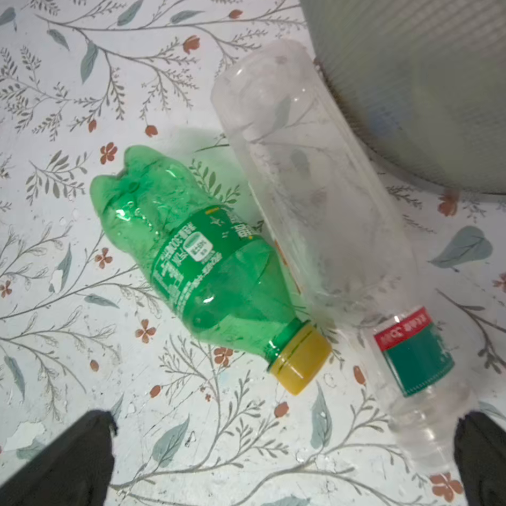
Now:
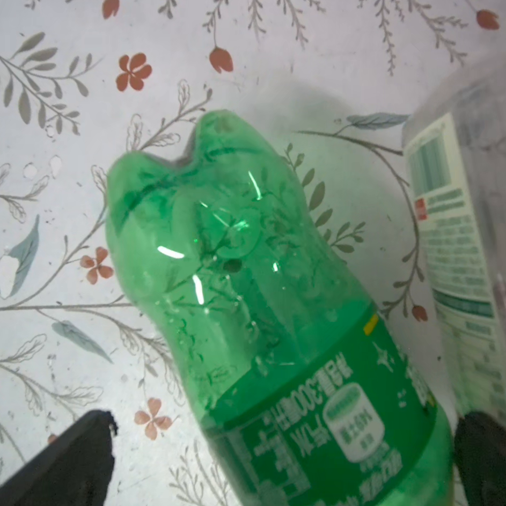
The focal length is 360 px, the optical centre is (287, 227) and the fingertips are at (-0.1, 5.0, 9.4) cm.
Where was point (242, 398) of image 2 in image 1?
[154, 255]
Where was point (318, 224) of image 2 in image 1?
[215, 193]
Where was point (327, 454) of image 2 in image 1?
[187, 261]
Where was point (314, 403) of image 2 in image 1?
[178, 243]
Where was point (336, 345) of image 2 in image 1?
[187, 219]
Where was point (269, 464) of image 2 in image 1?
[168, 277]
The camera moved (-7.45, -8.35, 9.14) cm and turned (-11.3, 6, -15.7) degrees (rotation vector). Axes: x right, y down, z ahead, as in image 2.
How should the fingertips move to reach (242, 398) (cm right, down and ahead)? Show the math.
In image 1: (154, 255)
Lens distortion: small
Corrected for the turn = (154, 255) rotated by (11.3, -6, 15.7) degrees = (114, 139)
Parallax in y = 139 - 398 = -259 px
Pixels from centre = 139 - 227 = -88 px
Depth = (focal length * move down - pixels from centre * move ahead) / parallax = (360 * (-8.35) - (-88) * 9.14) / (-259) = (-3006 - (-804.32)) / (-259) = -2201.68 / (-259) = 8.5 cm
Right of the camera ~ -1.1 cm
Down from the camera ~ 3.8 cm
From the fingertips = (right, down, depth) - fingertips = (-1.1, 3.8, 8.5) - (-0.1, 5.0, 9.4) = (-1.0, -1.2, -0.9) cm
Between the fingers? maybe
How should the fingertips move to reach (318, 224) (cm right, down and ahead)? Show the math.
In image 1: (215, 193)
Lens distortion: small
Corrected for the turn = (215, 193) rotated by (11.3, -6, 15.7) degrees = (194, 93)
Parallax in y = 93 - 224 = -131 px
Pixels from centre = 93 - 227 = -134 px
Depth = (focal length * move down - pixels from centre * move ahead) / parallax = (360 * (-8.35) - (-134) * 9.14) / (-131) = (-3006 - (-1224.76)) / (-131) = -1781.24 / (-131) = 13.6 cm
Right of the camera = (x - centre x) * depth / focal length = (318 - 287) * 13.6 / 360 = 1.2 cm
Down from the camera = (y - centre y) * depth / focal length = (224 - 227) * 13.6 / 360 = -0.1 cm
From the fingertips = (right, down, depth) - fingertips = (1.2, -0.1, 13.6) - (-0.1, 5.0, 9.4) = (1.3, -5.1, 4.2) cm
Between the fingers? no
